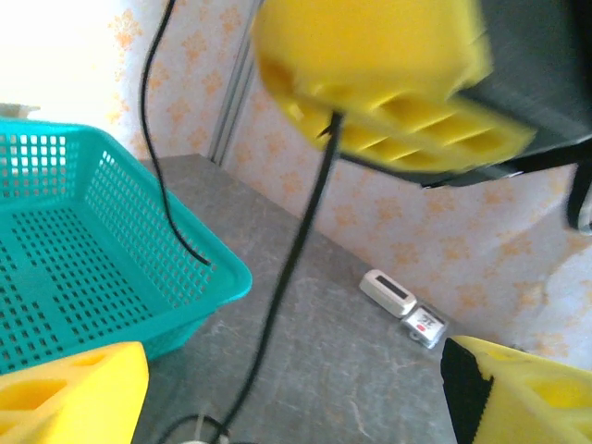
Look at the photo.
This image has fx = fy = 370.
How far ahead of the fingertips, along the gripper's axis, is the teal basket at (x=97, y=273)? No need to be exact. 28 cm.
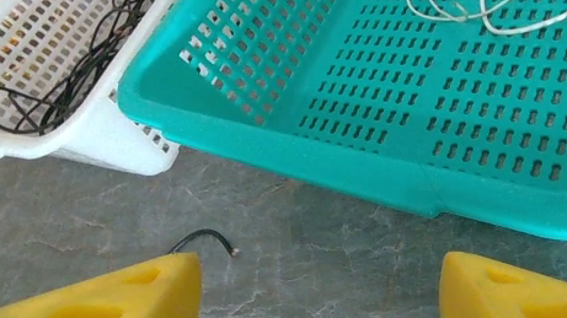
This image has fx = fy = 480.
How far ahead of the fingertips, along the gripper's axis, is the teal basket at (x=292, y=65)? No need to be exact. 26 cm.
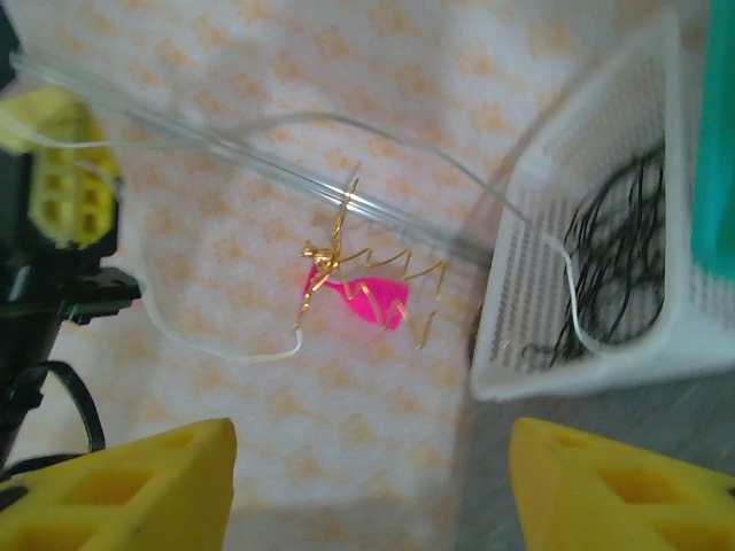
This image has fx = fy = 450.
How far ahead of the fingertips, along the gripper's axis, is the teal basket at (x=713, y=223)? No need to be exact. 18 cm.
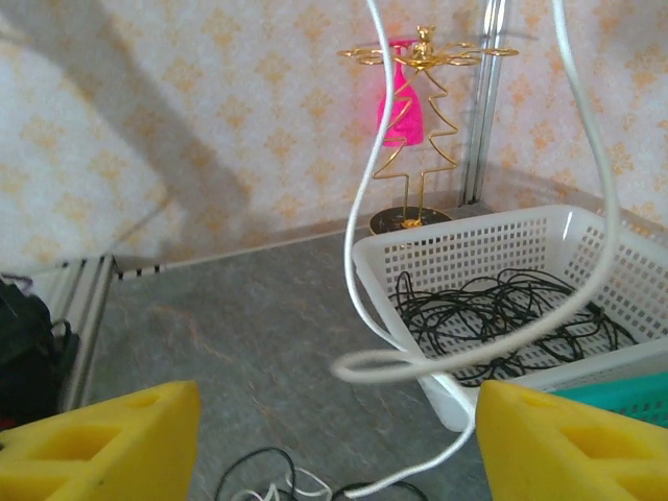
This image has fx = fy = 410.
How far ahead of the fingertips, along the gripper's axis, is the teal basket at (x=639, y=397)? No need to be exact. 16 cm.
